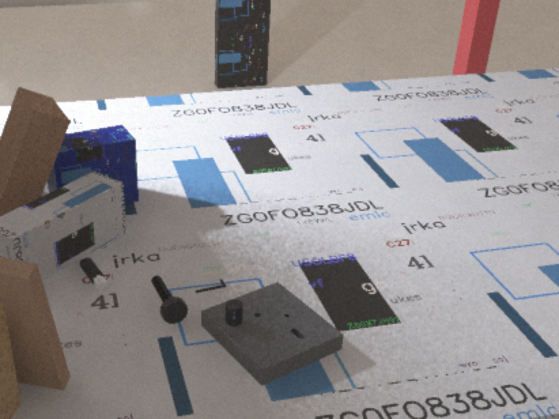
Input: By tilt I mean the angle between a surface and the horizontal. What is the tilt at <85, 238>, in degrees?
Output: 90 deg
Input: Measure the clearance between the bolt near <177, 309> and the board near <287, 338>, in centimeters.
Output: 1.6cm
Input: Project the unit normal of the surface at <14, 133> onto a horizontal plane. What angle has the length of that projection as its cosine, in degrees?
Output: 27 deg
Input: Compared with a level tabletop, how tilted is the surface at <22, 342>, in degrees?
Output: 78 deg
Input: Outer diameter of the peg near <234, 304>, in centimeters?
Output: 1.8cm
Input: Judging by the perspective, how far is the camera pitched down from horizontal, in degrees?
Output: 29 deg
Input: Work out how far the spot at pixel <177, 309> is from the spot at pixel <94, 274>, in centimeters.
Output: 12.0cm
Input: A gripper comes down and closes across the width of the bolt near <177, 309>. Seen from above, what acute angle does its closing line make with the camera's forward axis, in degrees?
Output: 64 deg
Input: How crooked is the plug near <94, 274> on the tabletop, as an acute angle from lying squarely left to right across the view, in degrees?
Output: 56 deg
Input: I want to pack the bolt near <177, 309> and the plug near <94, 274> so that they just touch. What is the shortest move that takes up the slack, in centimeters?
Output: 4.9cm
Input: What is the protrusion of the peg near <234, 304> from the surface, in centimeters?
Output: 2.1cm
